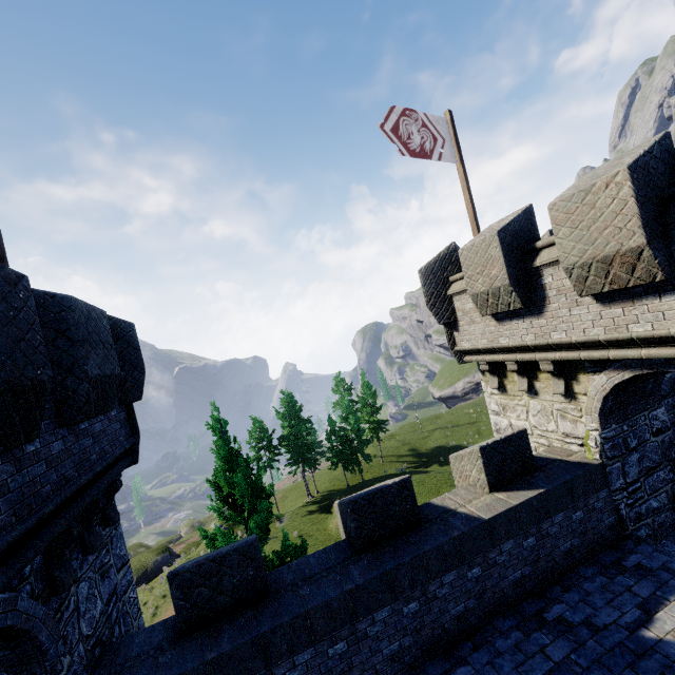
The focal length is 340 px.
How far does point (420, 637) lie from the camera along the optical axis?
5.62 meters

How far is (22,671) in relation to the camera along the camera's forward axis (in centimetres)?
399

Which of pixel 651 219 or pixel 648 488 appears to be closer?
pixel 651 219

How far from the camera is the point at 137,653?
5031mm

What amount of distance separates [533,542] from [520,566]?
0.51m

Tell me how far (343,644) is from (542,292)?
24.5 ft

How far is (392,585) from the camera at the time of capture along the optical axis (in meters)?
5.54

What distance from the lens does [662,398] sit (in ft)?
33.8

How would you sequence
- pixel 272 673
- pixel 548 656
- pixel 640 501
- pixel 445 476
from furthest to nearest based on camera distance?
1. pixel 445 476
2. pixel 640 501
3. pixel 548 656
4. pixel 272 673

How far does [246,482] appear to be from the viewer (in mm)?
11312

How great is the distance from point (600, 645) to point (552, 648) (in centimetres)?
69

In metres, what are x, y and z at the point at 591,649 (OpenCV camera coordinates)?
(3.90, 4.79, 5.19)

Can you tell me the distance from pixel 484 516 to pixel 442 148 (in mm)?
9357

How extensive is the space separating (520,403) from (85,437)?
31.9ft

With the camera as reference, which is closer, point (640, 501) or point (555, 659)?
point (555, 659)

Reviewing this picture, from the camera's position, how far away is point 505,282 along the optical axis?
7477 mm

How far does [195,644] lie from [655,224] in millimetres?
9206

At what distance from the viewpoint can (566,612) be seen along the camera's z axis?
19.2 ft

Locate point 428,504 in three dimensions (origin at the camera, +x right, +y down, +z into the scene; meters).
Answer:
(1.93, 3.53, 7.14)

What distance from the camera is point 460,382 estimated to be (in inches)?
2940

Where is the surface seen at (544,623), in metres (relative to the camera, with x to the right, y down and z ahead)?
(3.55, 4.91, 5.78)

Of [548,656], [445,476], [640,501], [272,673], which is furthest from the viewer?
[445,476]
